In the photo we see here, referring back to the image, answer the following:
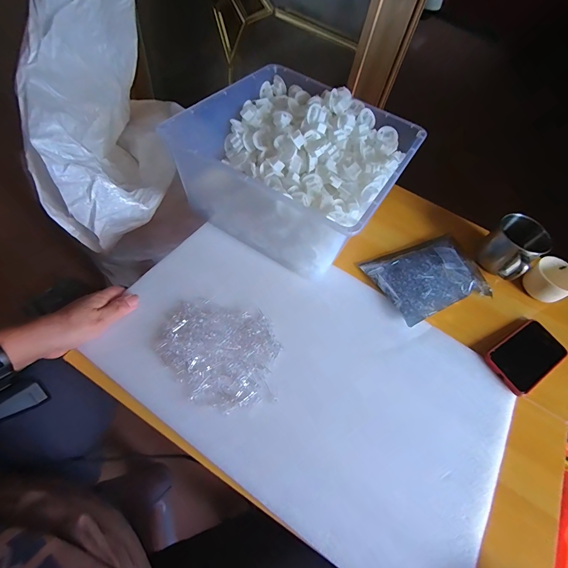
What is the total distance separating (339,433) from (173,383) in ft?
0.68

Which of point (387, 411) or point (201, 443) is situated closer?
point (201, 443)

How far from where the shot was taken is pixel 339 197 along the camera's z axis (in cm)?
51.4

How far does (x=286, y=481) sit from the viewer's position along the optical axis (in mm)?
359

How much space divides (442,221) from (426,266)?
0.15 meters

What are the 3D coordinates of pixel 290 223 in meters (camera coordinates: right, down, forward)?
(0.008, -0.080, 0.438)

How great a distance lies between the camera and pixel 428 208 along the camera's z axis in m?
0.63

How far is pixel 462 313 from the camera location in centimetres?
50.6

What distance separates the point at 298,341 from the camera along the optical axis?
446mm

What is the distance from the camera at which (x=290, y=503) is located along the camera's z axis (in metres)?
0.35

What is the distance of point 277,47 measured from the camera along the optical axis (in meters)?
1.12

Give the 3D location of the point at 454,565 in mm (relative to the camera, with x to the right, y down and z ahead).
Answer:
(173, 286, 334)

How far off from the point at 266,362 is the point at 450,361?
253 millimetres

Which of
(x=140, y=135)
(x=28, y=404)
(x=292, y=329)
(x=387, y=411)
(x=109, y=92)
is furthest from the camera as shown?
(x=140, y=135)

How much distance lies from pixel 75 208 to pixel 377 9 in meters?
0.65

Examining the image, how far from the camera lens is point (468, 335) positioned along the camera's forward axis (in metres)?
0.50

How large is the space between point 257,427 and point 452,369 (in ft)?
0.89

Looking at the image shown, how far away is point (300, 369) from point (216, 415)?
116 millimetres

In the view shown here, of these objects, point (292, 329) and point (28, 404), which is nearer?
point (28, 404)

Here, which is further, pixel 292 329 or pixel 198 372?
pixel 292 329

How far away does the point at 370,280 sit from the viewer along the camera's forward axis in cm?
53.1

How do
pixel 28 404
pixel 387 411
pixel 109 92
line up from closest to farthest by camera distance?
pixel 28 404, pixel 387 411, pixel 109 92

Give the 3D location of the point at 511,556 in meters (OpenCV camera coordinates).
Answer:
(0.246, 0.295, 0.356)
